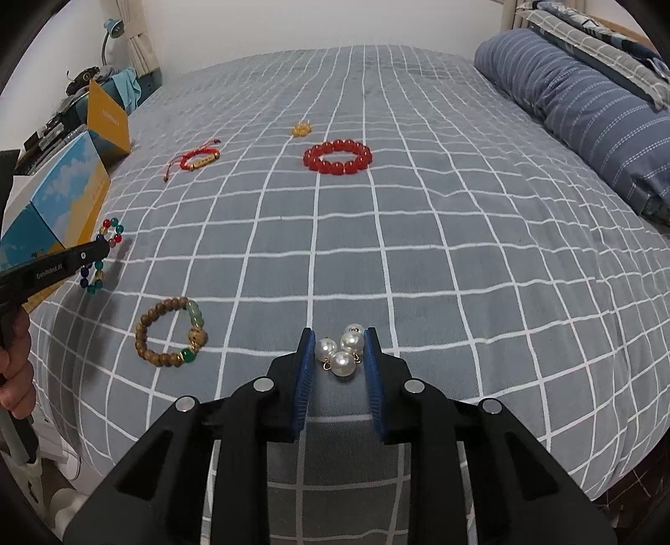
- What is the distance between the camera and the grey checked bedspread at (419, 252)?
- About 0.177 metres.
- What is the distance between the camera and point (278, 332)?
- About 0.144 metres.
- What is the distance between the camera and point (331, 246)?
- About 0.182 metres.
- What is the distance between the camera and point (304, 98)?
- About 0.453 metres.
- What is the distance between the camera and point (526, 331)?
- About 0.136 metres.
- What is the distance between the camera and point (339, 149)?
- About 0.273 metres.
